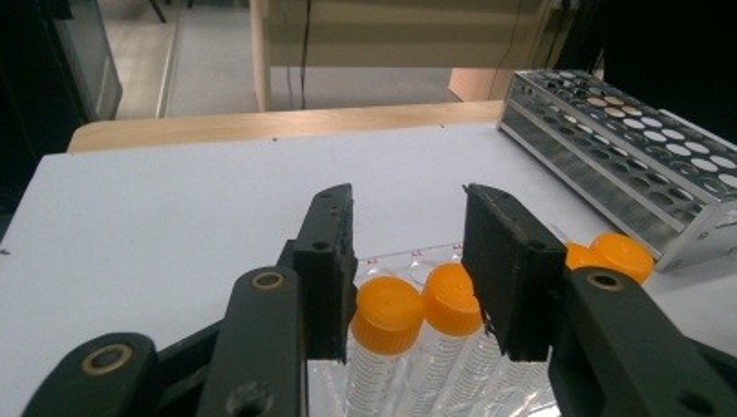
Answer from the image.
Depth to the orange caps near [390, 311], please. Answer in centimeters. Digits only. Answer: 11.1
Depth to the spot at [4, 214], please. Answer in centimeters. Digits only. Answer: 122.4
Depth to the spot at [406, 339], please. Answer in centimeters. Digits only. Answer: 11.2
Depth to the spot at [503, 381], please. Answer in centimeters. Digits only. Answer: 16.5
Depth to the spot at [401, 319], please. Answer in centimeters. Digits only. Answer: 11.1
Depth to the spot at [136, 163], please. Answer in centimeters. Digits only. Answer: 35.4
